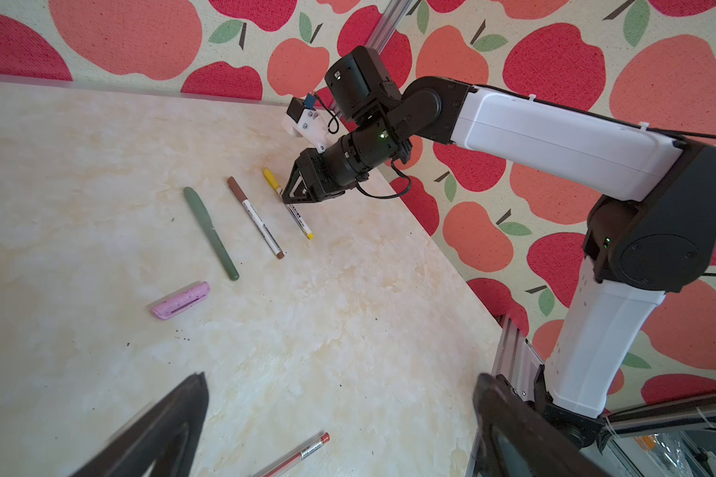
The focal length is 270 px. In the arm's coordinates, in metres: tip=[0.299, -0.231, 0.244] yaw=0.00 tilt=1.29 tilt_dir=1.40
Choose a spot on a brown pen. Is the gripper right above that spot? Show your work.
Brown pen: at (237, 191)
Spot straight below the gripper: (197, 468)
Offset right in the image ≈ -0.047 m (as if seen from straight overhead; perspective puts the point's pixel right of the landing spot)
Offset up in the image ≈ 0.304 m
Image right, in the arm's axes = (cos(yaw), sin(yaw)) = (cos(0.00), sin(0.00)) = (1.000, 0.000)
Image up, in the arm's axes = (-sin(yaw), cos(yaw)) = (0.000, 1.000)
Move = offset right · image right + offset up · image up = -0.047 · (1.000, 0.000) + 0.304 · (0.000, 1.000) = (-0.047, 0.304) m
New position = tip + move = (0.299, -0.231) + (-0.047, 0.304) = (0.252, 0.073) m
Distance to move = √((-0.047)² + 0.304²) = 0.308 m
Lined up (within 0.02 m)? 0.308 ≥ 0.02, so no
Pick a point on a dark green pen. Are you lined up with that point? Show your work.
Dark green pen: at (191, 196)
Spot straight below the gripper: (197, 468)
Offset right in the image ≈ -0.098 m
Offset up in the image ≈ 0.260 m
Image right, in the arm's axes = (cos(yaw), sin(yaw)) = (cos(0.00), sin(0.00)) = (1.000, 0.000)
Image up, in the arm's axes = (-sin(yaw), cos(yaw)) = (0.000, 1.000)
Move = offset right · image right + offset up · image up = -0.098 · (1.000, 0.000) + 0.260 · (0.000, 1.000) = (-0.098, 0.260) m
New position = tip + move = (0.299, -0.231) + (-0.098, 0.260) = (0.201, 0.029) m
Distance to move = √((-0.098)² + 0.260²) = 0.278 m
Lined up (within 0.02 m)? 0.278 ≥ 0.02, so no
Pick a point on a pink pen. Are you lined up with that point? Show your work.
Pink pen: at (317, 443)
Spot straight below the gripper: (197, 468)
Offset right in the image ≈ 0.113 m
Offset up in the image ≈ 0.023 m
Image right, in the arm's axes = (cos(yaw), sin(yaw)) = (cos(0.00), sin(0.00)) = (1.000, 0.000)
Image up, in the arm's axes = (-sin(yaw), cos(yaw)) = (0.000, 1.000)
Move = offset right · image right + offset up · image up = 0.113 · (1.000, 0.000) + 0.023 · (0.000, 1.000) = (0.113, 0.023) m
New position = tip + move = (0.299, -0.231) + (0.113, 0.023) = (0.412, -0.208) m
Distance to move = √(0.113² + 0.023²) = 0.115 m
Lined up (within 0.02 m)? 0.115 ≥ 0.02, so no
